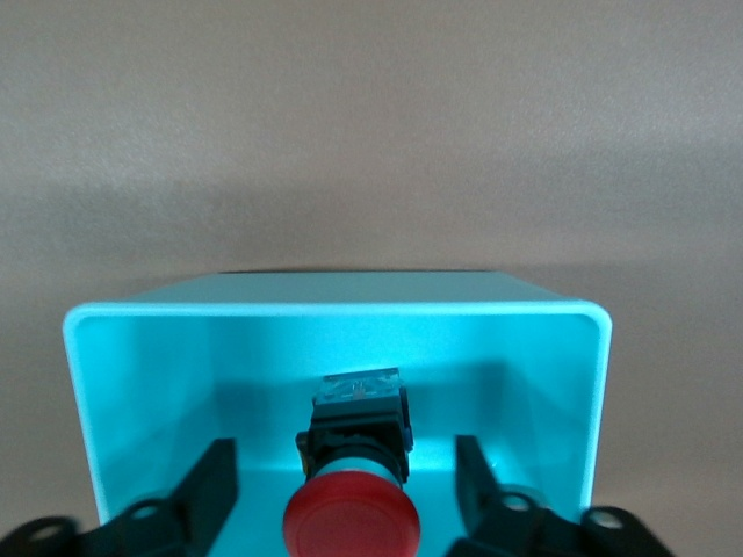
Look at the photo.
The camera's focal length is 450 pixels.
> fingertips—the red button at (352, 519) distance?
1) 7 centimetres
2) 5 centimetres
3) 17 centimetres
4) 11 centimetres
2
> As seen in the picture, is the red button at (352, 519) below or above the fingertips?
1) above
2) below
2
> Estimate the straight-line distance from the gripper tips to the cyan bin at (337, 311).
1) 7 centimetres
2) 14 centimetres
1
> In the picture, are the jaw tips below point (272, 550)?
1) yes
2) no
2
